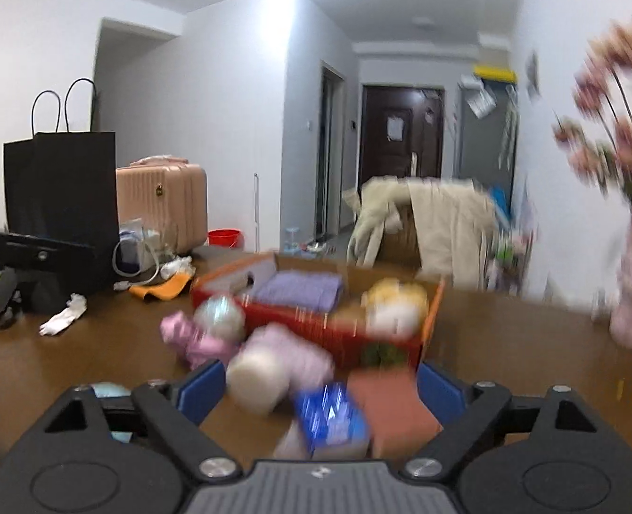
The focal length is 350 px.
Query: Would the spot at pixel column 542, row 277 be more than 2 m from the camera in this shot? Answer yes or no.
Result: no
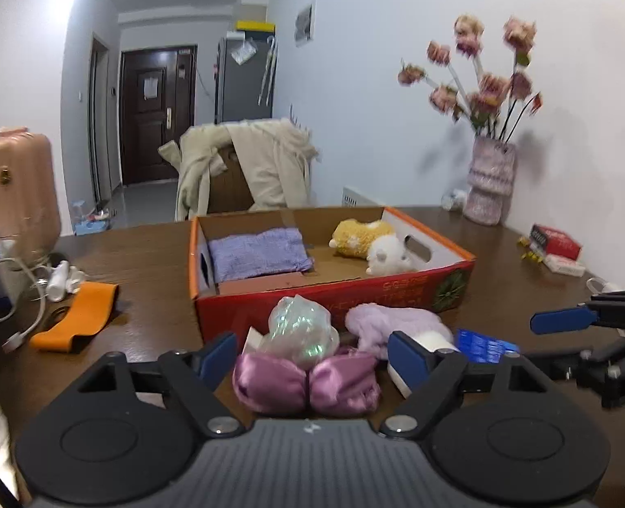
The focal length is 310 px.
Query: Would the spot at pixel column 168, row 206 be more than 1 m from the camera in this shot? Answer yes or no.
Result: yes
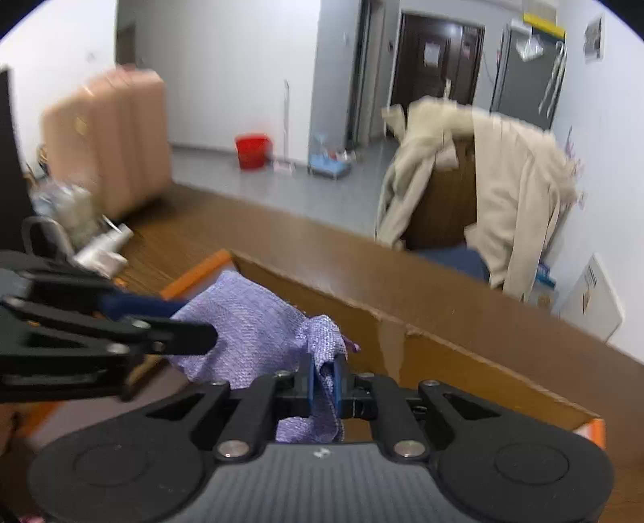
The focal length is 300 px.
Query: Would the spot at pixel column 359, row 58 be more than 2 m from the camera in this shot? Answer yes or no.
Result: yes
